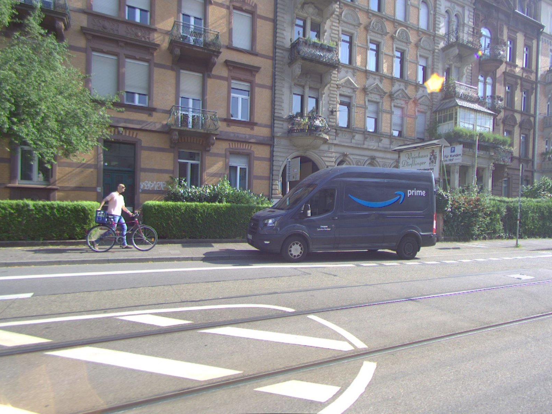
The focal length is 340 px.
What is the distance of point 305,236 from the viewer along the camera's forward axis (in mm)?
9214

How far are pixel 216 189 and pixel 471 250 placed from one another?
36.0 ft

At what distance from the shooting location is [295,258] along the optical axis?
9089 mm

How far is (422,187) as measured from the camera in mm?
10497

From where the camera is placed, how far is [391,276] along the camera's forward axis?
7.25 metres

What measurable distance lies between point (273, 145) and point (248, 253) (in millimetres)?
9885

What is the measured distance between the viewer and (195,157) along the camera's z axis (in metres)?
17.3

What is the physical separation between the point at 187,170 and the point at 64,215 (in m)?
7.46

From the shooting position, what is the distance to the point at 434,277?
23.7ft

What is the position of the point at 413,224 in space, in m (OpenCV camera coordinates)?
(4.24, 0.51, 10.39)

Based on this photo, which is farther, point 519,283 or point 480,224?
point 480,224

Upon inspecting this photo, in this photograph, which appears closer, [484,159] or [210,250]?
[210,250]

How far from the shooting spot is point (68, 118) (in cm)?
1012

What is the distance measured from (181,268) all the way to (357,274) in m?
3.92

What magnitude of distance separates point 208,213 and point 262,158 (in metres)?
7.54

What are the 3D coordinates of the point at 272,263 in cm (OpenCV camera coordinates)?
(-8, 136, 851)

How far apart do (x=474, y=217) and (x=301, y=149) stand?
949 cm

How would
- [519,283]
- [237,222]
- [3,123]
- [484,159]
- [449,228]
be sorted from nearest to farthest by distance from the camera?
[519,283], [3,123], [237,222], [449,228], [484,159]

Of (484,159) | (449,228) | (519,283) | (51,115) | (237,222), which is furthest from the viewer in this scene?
(484,159)

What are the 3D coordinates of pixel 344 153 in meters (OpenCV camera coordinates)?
(4.17, -3.13, 20.53)

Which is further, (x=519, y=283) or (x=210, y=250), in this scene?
(x=210, y=250)

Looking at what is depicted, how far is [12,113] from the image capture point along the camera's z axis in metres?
9.27

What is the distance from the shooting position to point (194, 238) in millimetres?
11341
